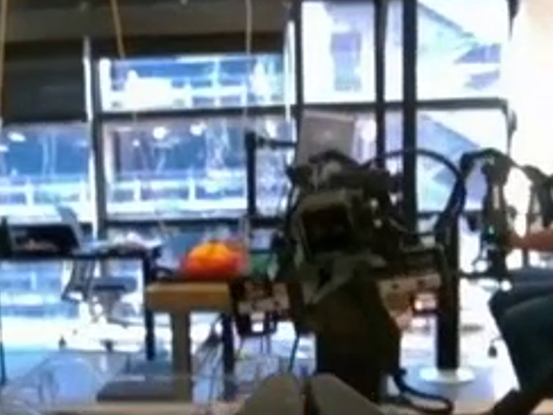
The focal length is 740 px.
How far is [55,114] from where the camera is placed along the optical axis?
477.1 centimetres

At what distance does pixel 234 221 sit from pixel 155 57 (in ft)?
3.845

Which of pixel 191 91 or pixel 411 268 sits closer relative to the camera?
pixel 411 268

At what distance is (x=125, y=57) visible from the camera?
4.820m

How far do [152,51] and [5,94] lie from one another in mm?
1002

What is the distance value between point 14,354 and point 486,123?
3274 mm

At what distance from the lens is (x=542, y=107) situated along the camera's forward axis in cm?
443.2

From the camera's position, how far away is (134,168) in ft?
15.652

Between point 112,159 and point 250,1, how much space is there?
135.2 centimetres

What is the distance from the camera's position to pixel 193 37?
484.1 centimetres

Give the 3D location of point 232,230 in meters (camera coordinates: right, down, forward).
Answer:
(-0.293, 0.153, 4.749)

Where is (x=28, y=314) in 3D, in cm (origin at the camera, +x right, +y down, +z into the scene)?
(-155.7, 66.5, 446.6)

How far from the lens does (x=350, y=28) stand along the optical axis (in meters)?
4.803

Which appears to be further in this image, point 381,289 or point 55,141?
point 55,141

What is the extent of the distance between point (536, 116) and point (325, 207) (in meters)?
4.119

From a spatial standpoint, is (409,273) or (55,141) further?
(55,141)

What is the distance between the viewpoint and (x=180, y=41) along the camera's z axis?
483.6 centimetres

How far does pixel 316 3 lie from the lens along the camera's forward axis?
15.803ft

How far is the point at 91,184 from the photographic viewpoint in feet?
15.552

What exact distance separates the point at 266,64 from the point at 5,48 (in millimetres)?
1700

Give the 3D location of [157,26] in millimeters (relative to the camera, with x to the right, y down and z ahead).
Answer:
(-779, -1162, 4845)
